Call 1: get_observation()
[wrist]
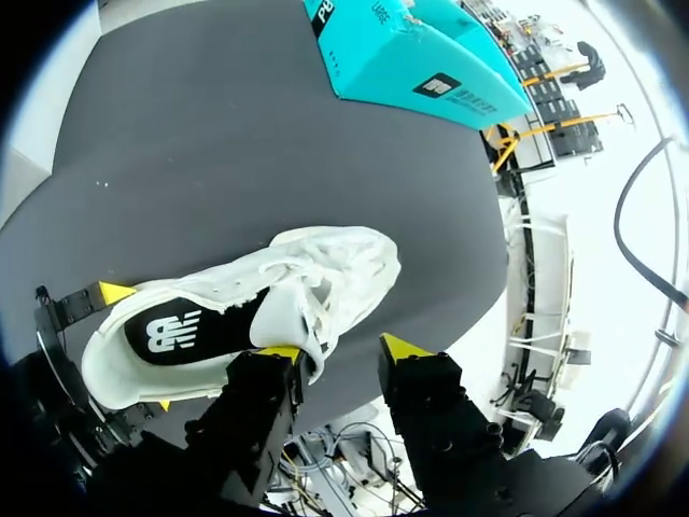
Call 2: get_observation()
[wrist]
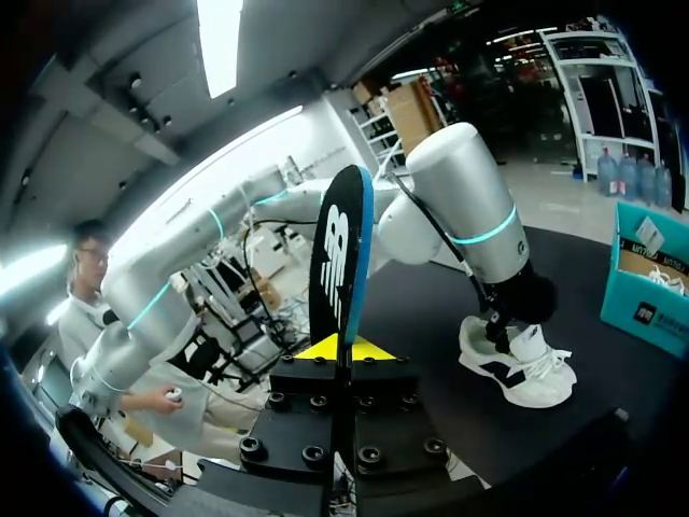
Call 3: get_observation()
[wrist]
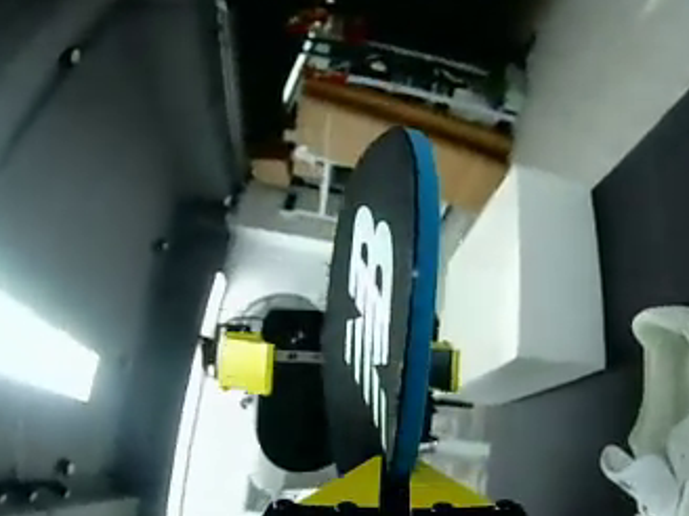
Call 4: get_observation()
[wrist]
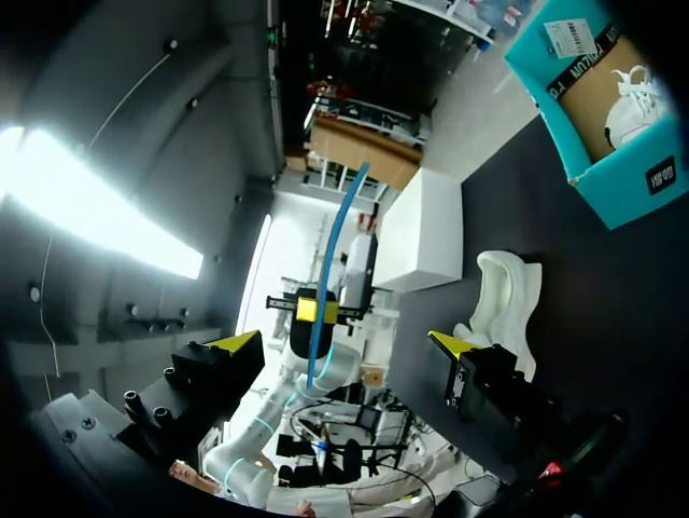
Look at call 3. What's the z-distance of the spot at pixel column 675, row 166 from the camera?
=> approximately 43.5cm
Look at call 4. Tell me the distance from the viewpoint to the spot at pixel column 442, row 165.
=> approximately 240.2cm
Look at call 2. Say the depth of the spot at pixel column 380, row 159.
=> approximately 484.7cm
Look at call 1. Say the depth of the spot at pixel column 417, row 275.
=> approximately 30.3cm
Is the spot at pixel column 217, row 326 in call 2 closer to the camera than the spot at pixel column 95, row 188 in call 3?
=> yes
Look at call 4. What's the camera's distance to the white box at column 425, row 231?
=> approximately 54.3cm
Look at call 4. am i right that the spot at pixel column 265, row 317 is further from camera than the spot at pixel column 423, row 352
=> yes
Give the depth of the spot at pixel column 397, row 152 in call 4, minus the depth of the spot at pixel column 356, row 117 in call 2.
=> -136.5cm
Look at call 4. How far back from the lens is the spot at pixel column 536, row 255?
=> approximately 30.4cm
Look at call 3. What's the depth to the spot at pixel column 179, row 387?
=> approximately 472.9cm
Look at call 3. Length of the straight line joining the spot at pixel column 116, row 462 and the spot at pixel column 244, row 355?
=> approximately 530.5cm
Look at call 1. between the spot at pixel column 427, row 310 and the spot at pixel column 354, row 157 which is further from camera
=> the spot at pixel column 427, row 310
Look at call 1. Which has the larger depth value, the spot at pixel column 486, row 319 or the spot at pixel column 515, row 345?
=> the spot at pixel column 515, row 345
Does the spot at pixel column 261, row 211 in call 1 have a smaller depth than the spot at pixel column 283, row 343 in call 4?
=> yes
